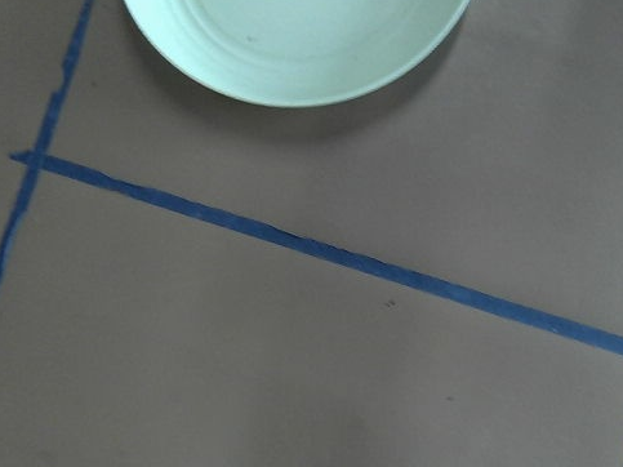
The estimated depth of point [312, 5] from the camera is 379 millimeters.
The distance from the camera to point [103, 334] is 384 millimeters.
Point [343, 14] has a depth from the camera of 375 millimeters.
